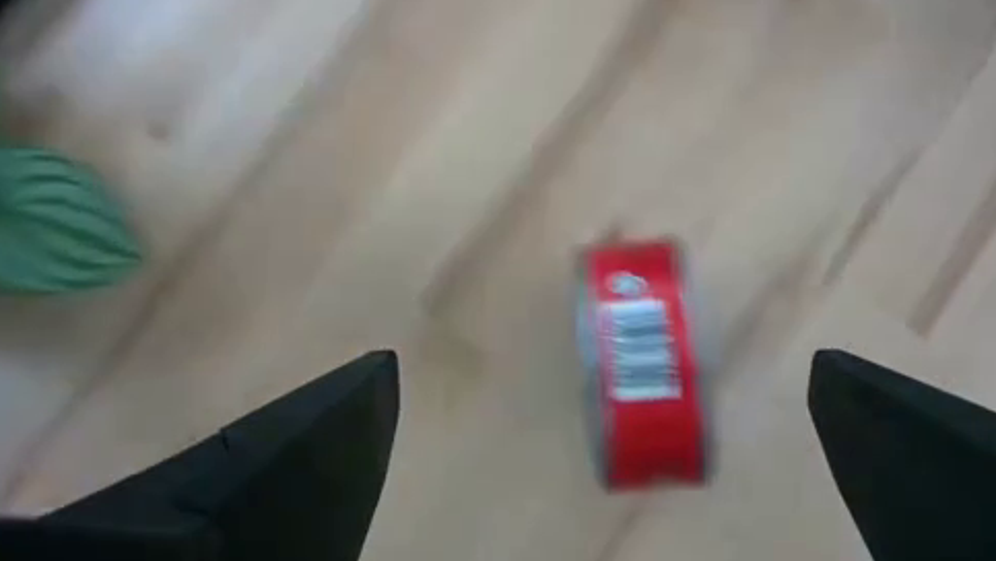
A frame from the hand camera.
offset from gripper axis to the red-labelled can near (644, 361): right by 1.7 cm, down by 3.7 cm
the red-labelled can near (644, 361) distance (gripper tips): 8.3 cm
